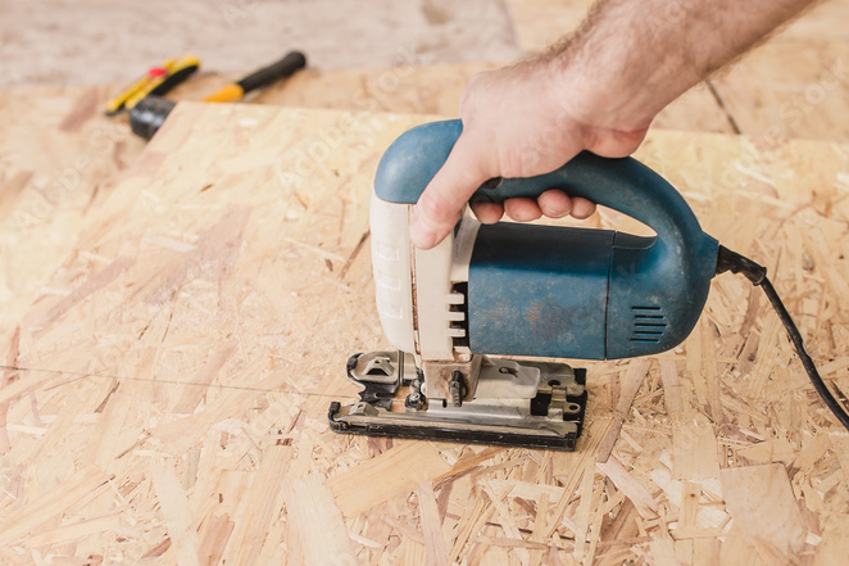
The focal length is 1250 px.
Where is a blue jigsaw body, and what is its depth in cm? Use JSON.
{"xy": [571, 262], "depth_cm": 75.8}
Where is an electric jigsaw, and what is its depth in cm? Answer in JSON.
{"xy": [529, 302], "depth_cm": 76.4}
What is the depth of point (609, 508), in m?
0.79
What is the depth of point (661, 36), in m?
0.67
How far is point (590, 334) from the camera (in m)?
0.77
